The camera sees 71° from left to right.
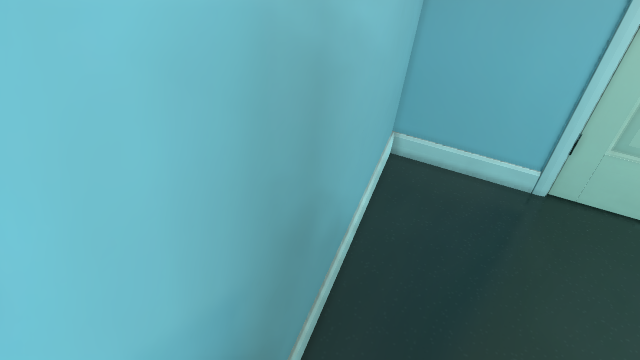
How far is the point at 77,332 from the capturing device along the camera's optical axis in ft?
0.90

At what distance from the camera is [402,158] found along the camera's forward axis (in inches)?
75.02

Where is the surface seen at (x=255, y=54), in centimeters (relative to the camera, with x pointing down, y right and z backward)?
(-11.1, -5.7, -39.8)

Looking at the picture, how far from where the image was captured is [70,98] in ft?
0.71

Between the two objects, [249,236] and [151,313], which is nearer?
[151,313]

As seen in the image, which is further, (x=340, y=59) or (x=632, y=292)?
(x=632, y=292)

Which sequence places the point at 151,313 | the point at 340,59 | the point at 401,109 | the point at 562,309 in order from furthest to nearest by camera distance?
the point at 401,109 → the point at 562,309 → the point at 340,59 → the point at 151,313

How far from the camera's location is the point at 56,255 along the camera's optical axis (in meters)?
0.24

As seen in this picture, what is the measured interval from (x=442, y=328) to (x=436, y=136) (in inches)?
32.28

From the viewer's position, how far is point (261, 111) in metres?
0.45

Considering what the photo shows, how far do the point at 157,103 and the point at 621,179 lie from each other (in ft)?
6.04

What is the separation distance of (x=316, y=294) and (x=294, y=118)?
73.2 centimetres

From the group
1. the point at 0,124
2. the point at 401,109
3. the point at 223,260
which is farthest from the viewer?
the point at 401,109

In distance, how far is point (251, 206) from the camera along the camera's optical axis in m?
0.51

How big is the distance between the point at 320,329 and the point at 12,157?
1125 mm

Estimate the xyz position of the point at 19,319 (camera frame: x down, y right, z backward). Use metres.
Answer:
(0.070, -0.151, -0.227)

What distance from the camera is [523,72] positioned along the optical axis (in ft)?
5.15

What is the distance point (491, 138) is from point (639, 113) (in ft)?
1.56

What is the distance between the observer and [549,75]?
154.6cm

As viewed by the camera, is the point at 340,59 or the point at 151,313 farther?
the point at 340,59

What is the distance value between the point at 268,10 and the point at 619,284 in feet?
5.12

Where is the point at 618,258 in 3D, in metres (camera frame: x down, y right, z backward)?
(0.272, 1.035, -1.567)

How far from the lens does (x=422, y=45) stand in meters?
1.64
